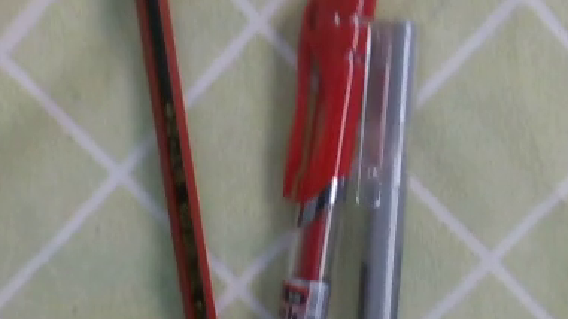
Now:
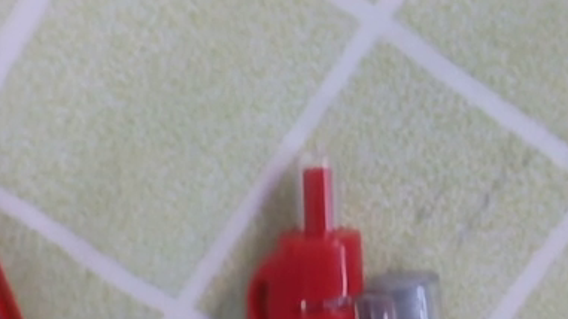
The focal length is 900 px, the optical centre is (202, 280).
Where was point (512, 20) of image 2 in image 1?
out of view
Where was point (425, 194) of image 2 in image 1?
out of view
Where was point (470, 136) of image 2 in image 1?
out of view
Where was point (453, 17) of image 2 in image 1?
out of view
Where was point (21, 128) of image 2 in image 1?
out of view
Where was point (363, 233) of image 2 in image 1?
out of view
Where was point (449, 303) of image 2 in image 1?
[422, 49]
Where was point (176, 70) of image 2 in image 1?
out of view
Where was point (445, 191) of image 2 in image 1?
out of view
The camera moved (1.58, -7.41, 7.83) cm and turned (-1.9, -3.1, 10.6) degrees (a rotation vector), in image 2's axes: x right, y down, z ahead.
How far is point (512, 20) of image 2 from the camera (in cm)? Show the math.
Same point in image 1: out of view, so can't triangulate
Depth ~ 12.2 cm
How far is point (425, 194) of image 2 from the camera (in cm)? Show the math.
Same point in image 1: out of view, so can't triangulate
Depth ~ 12.7 cm
